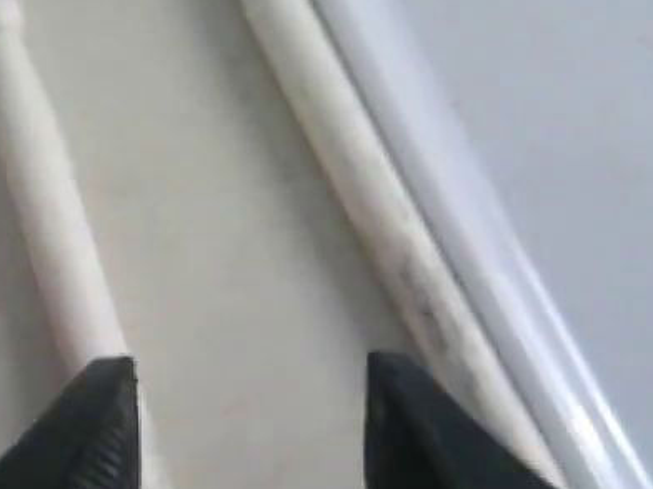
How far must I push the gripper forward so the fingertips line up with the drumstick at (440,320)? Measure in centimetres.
5.8
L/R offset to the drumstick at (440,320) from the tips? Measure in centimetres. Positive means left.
-4.1
